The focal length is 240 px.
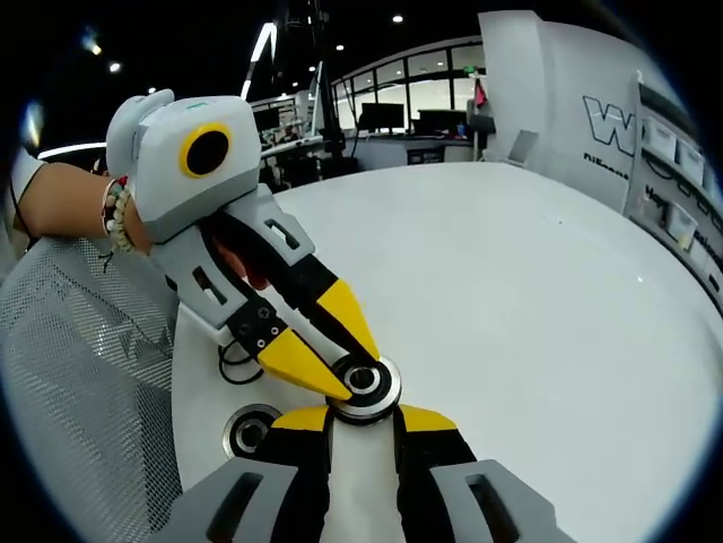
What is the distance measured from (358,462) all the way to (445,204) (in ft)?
1.22

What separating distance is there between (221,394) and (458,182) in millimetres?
551

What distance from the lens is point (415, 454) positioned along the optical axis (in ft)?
0.21

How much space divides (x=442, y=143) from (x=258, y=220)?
2.07 m

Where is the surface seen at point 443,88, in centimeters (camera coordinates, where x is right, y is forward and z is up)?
(102.8, 219.8, 259.6)

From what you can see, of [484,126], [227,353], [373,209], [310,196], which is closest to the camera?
[227,353]

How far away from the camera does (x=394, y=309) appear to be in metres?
0.19

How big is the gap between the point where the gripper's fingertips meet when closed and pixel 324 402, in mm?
31

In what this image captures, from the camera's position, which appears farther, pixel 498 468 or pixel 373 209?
pixel 373 209

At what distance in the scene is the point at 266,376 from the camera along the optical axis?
0.490ft

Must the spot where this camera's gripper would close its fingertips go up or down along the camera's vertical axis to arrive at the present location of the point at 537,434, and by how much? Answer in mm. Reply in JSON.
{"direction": "down", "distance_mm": 27}

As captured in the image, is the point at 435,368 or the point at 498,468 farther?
the point at 435,368

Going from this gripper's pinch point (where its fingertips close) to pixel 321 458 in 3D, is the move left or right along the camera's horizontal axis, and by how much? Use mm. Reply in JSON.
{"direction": "left", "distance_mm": 19}

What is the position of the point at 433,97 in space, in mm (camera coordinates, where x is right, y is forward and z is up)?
(921, 2376, 2549)

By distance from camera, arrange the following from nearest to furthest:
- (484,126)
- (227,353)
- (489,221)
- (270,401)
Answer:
(270,401) → (227,353) → (489,221) → (484,126)

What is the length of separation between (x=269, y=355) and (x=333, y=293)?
4.7cm

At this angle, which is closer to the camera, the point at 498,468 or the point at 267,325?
the point at 498,468

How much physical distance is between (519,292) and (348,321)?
16.6 centimetres

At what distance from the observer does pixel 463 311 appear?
180 mm

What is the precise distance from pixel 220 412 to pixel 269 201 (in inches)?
5.65

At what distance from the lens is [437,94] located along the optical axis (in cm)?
230.5

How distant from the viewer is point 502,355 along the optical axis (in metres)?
0.14

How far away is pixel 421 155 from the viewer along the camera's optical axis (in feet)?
5.59

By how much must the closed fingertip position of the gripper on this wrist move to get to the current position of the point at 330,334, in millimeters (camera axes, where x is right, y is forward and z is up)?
(-23, 7, 35)

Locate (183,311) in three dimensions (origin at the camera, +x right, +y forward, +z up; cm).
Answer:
(-19.9, 20.8, -2.6)

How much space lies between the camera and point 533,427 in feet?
0.33

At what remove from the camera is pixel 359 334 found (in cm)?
12.5
